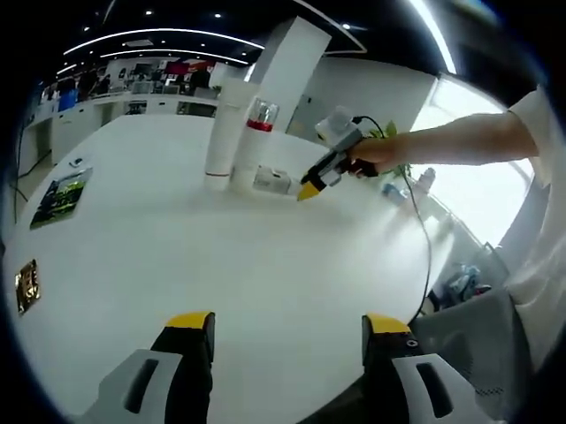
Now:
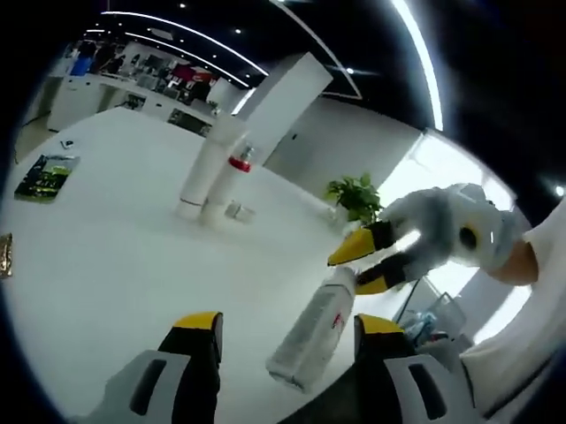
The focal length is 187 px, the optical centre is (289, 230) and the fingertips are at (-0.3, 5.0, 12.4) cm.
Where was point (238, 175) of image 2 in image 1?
[260, 136]
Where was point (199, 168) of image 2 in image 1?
[218, 138]
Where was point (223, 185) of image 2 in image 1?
[247, 150]
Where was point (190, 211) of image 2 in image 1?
[218, 183]
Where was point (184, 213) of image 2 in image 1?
[212, 186]
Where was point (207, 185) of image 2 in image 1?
[230, 153]
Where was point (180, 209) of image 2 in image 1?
[208, 184]
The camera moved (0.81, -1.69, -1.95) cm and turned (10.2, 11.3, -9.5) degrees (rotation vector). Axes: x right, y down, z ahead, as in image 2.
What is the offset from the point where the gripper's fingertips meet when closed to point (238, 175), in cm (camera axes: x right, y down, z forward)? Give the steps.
Match in image 1: (260, 136)
Lens distortion: too large to triangulate
Depth ≈ 28.5 cm
Right of the camera ≈ -8.3 cm
Down from the camera ≈ -8.9 cm
From the fingertips = (right, down, depth) − fingertips = (-8.3, -8.9, 28.5) − (-0.3, 5.0, 12.4) = (-8.0, -13.9, 16.1) cm
Is that point where the fingertips would close? no
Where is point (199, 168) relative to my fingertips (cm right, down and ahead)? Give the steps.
Match in image 1: (218, 138)
Lens distortion: too large to triangulate
Depth ≈ 24.9 cm
Right of the camera ≈ -13.7 cm
Down from the camera ≈ -9.4 cm
From the fingertips = (right, down, depth) − fingertips = (-13.7, -9.4, 24.9) − (-0.3, 5.0, 12.4) = (-13.4, -14.4, 12.5) cm
Is that point where the fingertips would close? no
